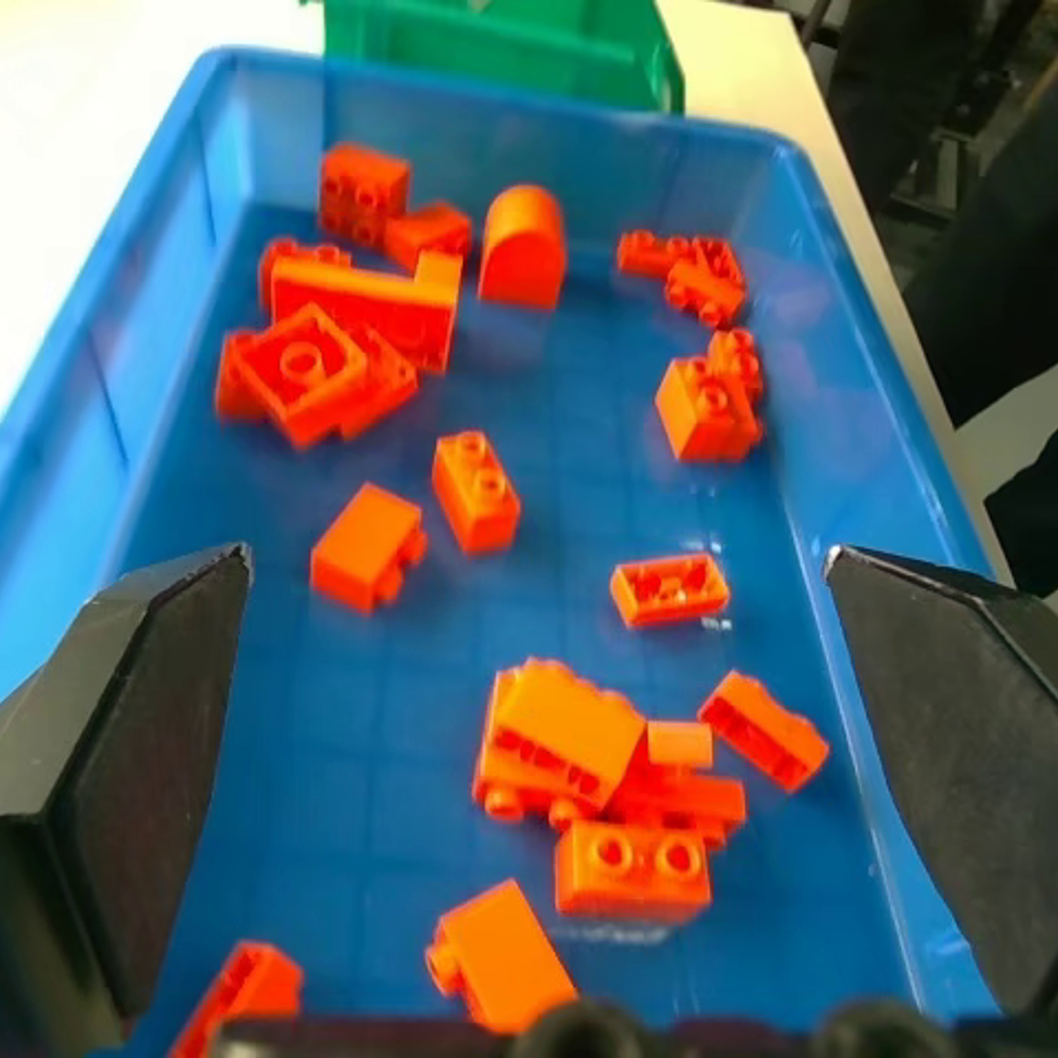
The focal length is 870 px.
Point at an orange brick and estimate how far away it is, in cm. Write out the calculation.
Pixel: (494, 957)
Opposite edges: (445, 993), (545, 937)
Span in the image = √((545 - 445)² + (993 - 937)²) = 115 px
Real span ≈ 2.3 cm
Depth = focal length × real span / span in the image = 870 × 2.3 / 115 = 17.4 cm
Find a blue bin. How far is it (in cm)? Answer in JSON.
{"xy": [347, 836], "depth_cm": 19.6}
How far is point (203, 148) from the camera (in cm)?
28.5
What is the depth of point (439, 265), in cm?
28.2
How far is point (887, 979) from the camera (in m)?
0.196
